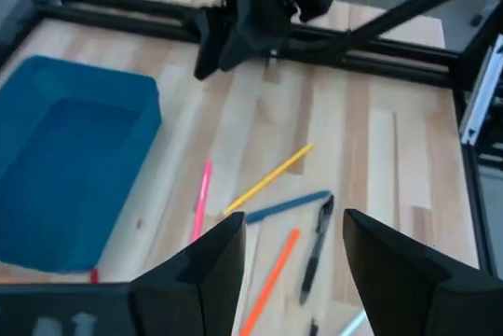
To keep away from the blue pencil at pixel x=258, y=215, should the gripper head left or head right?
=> Right
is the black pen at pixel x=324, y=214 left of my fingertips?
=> No
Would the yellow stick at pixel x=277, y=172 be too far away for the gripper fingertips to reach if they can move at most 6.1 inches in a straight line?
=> Yes
